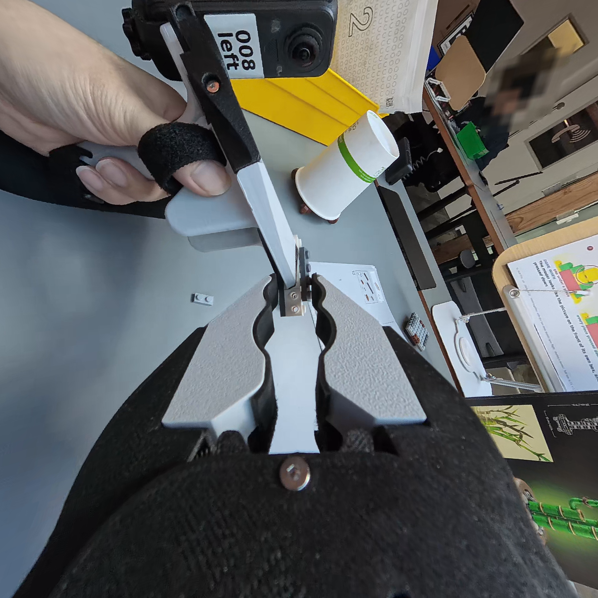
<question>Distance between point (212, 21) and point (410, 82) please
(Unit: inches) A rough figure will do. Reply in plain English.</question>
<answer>The 3D distance between point (212, 21) and point (410, 82) comes to 14 inches.</answer>
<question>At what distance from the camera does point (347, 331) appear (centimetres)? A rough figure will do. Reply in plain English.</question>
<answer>The estimated depth of point (347, 331) from the camera is 9 centimetres.</answer>
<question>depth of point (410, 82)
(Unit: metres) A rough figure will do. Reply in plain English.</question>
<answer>In this image, the depth of point (410, 82) is roughly 0.37 metres.</answer>
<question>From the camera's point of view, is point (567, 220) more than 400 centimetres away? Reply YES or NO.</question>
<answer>NO.</answer>
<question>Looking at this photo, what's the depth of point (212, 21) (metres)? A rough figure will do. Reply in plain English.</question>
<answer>Seen from the camera, point (212, 21) lies at a depth of 0.15 metres.</answer>
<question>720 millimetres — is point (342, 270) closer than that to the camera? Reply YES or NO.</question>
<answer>YES.</answer>
